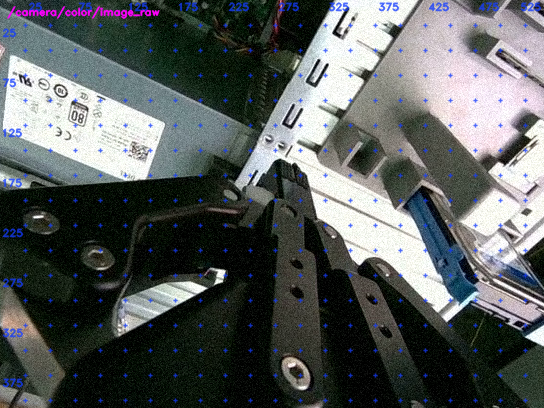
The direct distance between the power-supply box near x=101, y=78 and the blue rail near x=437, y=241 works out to 25.5 centimeters.
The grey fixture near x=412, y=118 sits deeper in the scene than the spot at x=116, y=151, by 14.5 centimeters.
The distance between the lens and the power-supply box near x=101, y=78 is 18.6 centimeters.
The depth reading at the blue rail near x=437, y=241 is 29.7 centimeters.
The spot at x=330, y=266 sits 11.0 centimeters from the camera.
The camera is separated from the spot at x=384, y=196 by 39.6 centimeters.
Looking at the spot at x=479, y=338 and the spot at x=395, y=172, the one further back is the spot at x=479, y=338.
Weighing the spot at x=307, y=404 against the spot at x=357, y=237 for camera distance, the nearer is the spot at x=307, y=404.
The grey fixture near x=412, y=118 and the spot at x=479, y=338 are 172.2 centimeters apart.
